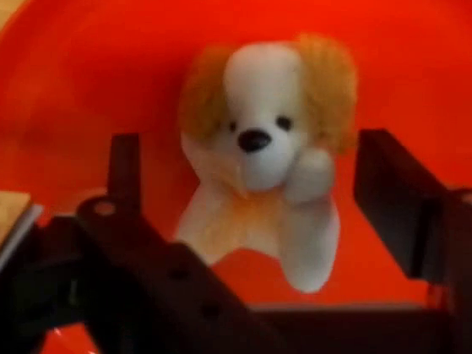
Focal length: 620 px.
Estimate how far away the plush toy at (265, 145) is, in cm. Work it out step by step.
Physical span ≈ 6.5 cm
Endpoints: (260, 252), (270, 41)
Span in pixels = √((270 - 260)² + (252 - 41)²) = 211 px
Distance from the camera = focal length × physical span / span in pixels = 620 × 6.5 / 211 = 19.1 cm
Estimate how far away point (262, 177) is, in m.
0.178
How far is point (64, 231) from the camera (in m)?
0.120
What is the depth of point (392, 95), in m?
0.191
